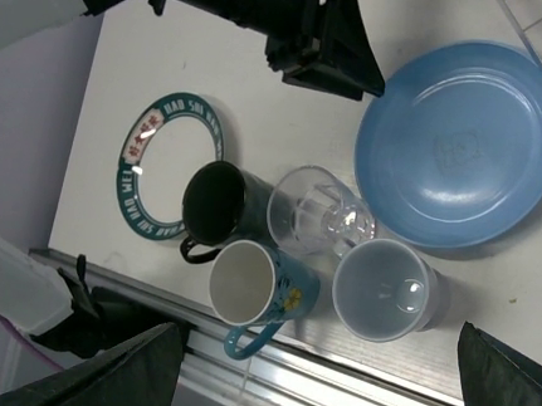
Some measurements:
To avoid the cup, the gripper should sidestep right.
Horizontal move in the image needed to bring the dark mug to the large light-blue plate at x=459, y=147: right.
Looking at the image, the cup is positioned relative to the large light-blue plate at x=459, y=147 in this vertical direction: down.
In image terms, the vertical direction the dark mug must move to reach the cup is down.
